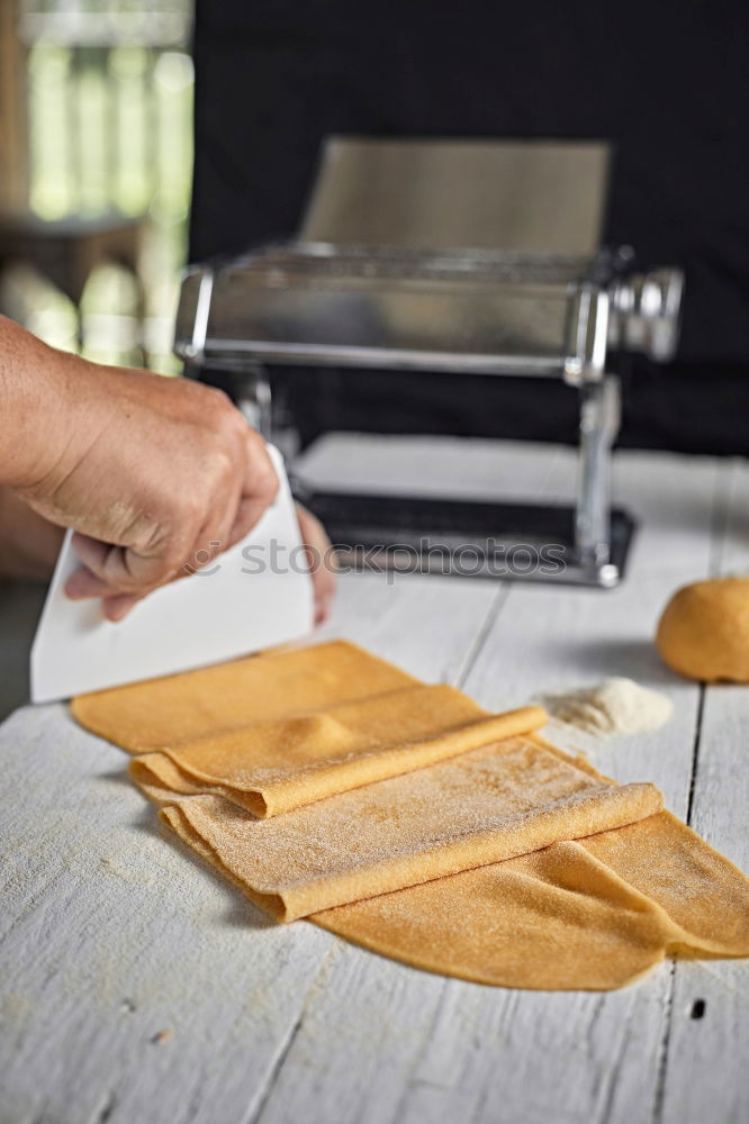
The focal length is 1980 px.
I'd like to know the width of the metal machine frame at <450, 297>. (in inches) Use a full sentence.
The metal machine frame at <450, 297> is approximately 8 in in width.
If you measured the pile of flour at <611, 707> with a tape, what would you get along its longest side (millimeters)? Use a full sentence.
Along its longest axis, the pile of flour at <611, 707> measures 46 mm.
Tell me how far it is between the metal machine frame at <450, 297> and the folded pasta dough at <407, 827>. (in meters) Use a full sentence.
A string stretched from the metal machine frame at <450, 297> to the folded pasta dough at <407, 827> would measure 0.30 m.
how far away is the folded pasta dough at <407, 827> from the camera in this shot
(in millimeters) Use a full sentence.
The folded pasta dough at <407, 827> has a depth from the camera of 614 mm.
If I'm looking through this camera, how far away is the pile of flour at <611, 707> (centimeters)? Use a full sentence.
The depth of the pile of flour at <611, 707> is 70 cm.
